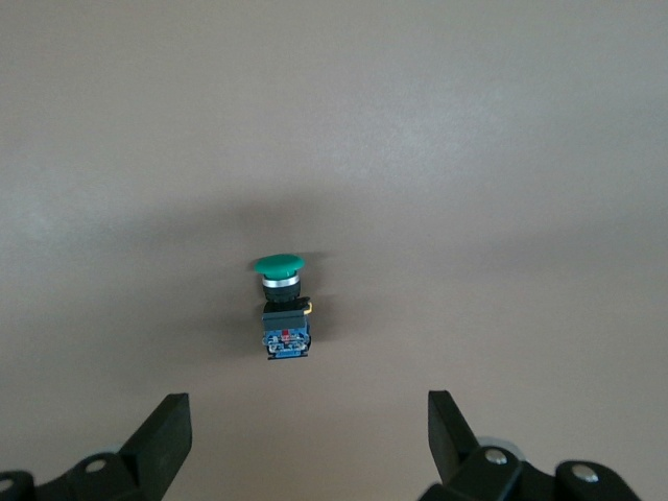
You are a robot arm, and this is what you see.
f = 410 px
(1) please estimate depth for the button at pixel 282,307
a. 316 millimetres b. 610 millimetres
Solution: a.
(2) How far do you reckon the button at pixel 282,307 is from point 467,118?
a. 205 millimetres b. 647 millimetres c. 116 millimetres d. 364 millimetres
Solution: a.
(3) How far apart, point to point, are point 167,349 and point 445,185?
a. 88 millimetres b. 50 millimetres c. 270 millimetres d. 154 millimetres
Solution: c.
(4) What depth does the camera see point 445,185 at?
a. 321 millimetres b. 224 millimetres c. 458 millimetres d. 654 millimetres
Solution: a.
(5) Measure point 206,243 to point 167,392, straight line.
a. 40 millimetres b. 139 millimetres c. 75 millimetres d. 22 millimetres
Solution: b.
